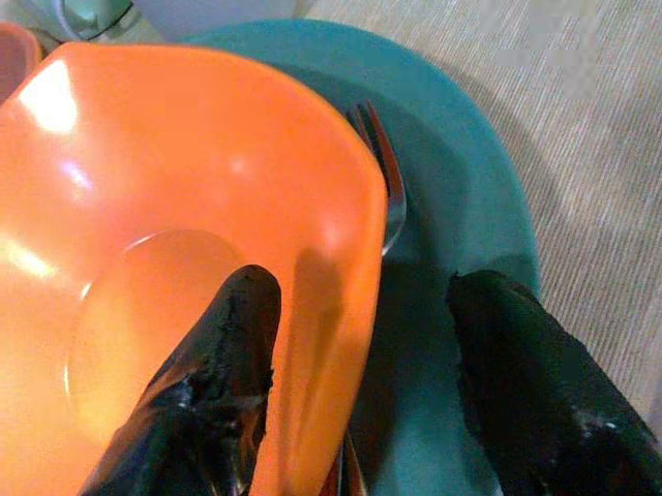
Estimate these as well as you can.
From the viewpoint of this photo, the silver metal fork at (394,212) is 12.1cm away.
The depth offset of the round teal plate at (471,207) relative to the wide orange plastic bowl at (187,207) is -4.2cm.
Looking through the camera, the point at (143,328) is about 15.5cm away.
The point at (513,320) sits 7.5cm from the camera.
